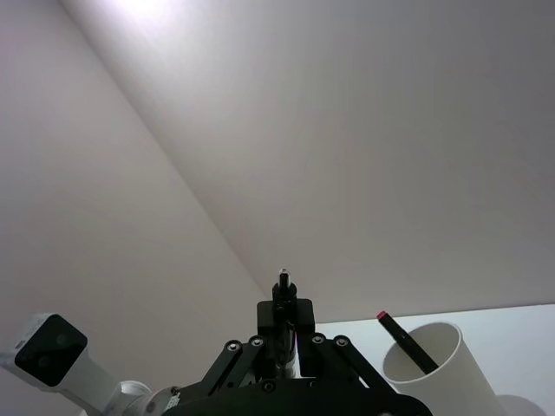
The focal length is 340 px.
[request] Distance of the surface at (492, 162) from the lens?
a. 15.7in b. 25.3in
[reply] a
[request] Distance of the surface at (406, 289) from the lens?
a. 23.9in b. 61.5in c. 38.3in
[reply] a
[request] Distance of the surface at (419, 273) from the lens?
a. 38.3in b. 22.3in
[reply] b
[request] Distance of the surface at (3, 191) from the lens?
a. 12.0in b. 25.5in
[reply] b
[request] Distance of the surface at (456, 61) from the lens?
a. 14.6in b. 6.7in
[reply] a
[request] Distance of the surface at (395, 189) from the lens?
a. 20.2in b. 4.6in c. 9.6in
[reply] a
